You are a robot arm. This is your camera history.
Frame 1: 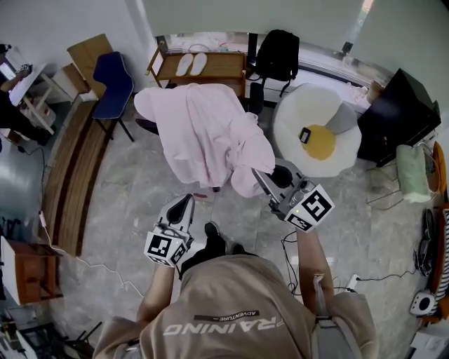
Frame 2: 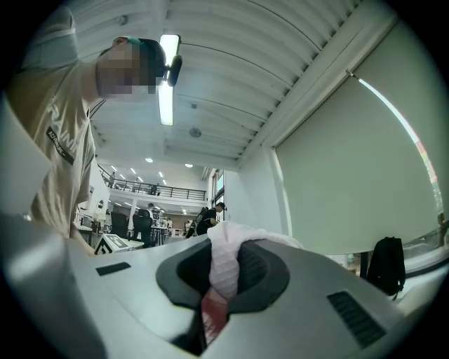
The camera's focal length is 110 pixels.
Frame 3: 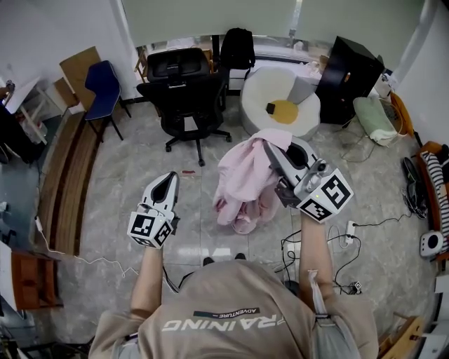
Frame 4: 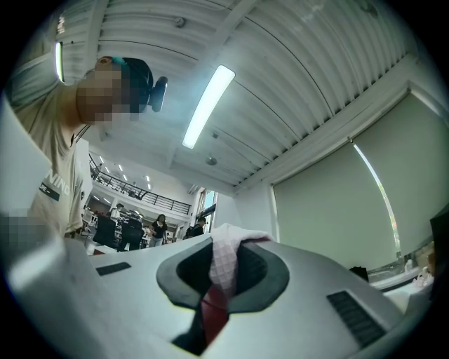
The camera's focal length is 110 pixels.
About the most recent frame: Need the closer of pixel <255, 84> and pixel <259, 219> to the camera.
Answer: pixel <255, 84>
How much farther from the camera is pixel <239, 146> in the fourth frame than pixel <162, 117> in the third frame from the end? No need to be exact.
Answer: 0.7 metres
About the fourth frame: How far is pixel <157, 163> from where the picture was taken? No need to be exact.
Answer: ~2.3 metres
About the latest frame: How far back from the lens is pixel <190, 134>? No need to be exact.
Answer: ~1.4 metres
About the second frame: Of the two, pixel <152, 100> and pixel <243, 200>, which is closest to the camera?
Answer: pixel <152, 100>
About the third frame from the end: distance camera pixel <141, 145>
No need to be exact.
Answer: ~2.2 metres
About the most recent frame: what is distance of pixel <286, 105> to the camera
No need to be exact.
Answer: ~1.2 metres
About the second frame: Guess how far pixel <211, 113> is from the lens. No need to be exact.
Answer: ~1.6 metres
